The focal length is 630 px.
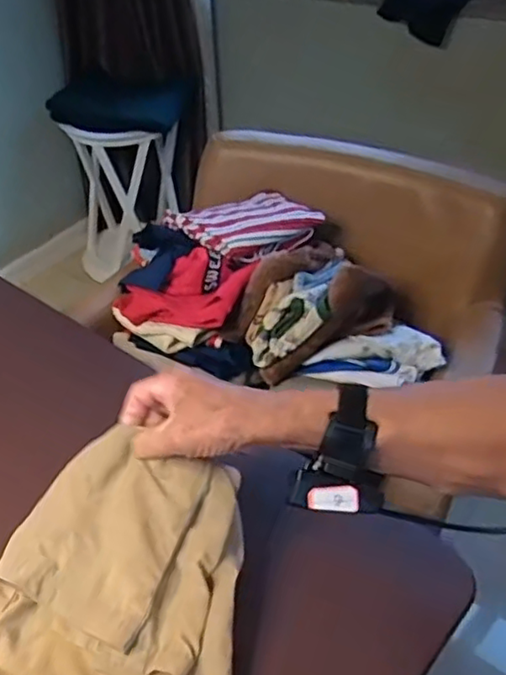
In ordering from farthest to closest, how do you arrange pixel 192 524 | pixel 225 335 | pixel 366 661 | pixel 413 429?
pixel 225 335 → pixel 366 661 → pixel 192 524 → pixel 413 429

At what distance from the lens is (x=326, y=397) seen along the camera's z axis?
1.659 feet

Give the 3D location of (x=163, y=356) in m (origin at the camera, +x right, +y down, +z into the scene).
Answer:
(-0.165, 0.039, 1.102)

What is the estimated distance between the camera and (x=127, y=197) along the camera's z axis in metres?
2.076

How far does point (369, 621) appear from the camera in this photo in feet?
2.307

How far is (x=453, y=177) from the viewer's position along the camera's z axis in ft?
3.873

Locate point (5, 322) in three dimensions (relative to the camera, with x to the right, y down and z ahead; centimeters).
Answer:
(-36.1, -2.0, 86.1)

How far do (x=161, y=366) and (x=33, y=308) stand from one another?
28.1 cm

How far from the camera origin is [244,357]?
3.661 feet

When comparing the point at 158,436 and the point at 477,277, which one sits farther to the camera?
the point at 477,277

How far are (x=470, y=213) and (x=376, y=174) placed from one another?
171 millimetres

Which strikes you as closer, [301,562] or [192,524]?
[192,524]

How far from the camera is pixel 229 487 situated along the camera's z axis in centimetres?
54.7

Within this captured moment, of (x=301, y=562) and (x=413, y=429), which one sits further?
(x=301, y=562)

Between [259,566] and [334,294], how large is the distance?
1.587ft

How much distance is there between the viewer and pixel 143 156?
1.996m

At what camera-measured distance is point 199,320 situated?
104.3 cm

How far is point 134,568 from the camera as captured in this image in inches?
20.81

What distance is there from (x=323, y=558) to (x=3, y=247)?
1822 millimetres

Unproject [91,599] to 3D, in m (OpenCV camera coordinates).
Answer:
(-0.151, 0.245, 0.545)

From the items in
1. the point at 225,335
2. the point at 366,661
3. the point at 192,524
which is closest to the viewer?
the point at 192,524

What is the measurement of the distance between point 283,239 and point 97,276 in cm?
135.1

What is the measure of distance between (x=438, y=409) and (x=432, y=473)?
1.95 inches
